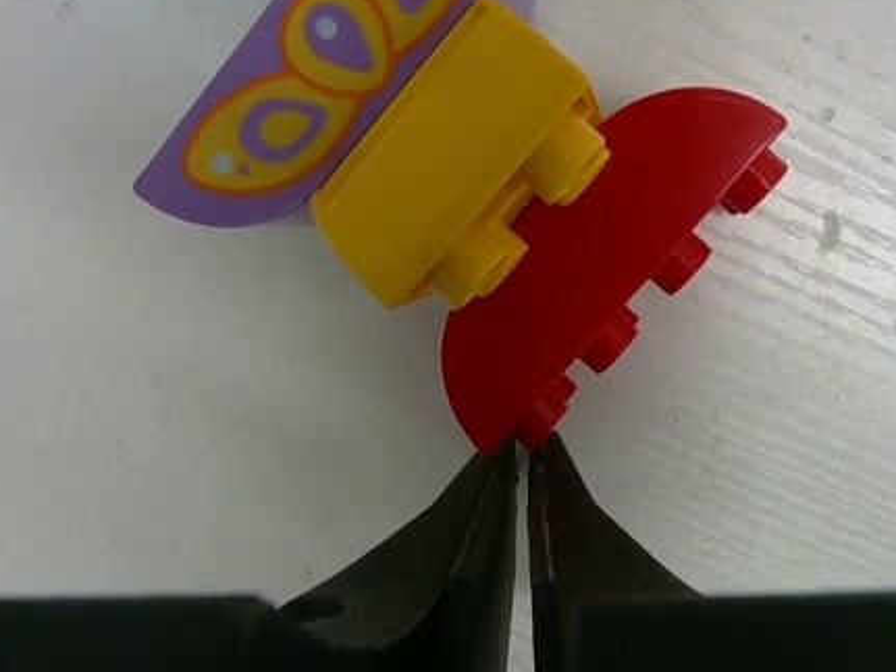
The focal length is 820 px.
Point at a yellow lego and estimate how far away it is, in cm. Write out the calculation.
Location: (491, 130)
Endpoints: (368, 286), (562, 56)
Span in the image = √((562 − 368)² + (286 − 56)²) = 301 px
Physical span ≈ 3.6 cm
Distance = focal length × physical span / span in the image = 820 × 3.6 / 301 = 9.8 cm
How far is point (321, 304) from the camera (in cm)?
15.3
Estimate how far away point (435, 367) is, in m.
0.152
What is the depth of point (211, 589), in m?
0.164
